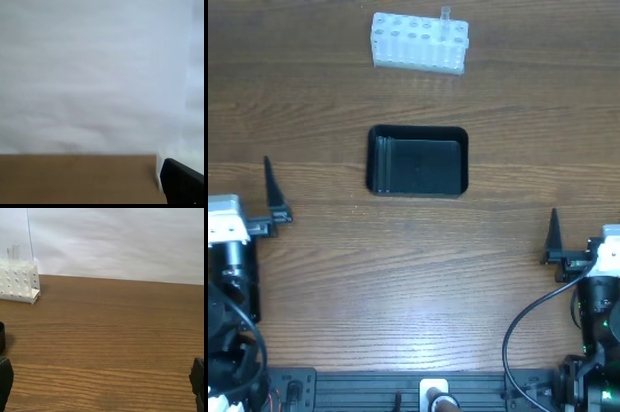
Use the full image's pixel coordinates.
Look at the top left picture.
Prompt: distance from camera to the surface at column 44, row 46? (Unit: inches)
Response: 21.4 in.

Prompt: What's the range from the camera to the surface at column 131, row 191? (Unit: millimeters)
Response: 477 mm.

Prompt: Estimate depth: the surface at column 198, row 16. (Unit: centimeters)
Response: 55.5 cm.

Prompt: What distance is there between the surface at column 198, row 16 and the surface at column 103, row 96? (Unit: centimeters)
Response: 34.0 cm.

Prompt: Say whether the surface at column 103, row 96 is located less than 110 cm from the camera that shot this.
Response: Yes.

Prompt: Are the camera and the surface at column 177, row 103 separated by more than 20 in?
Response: Yes.

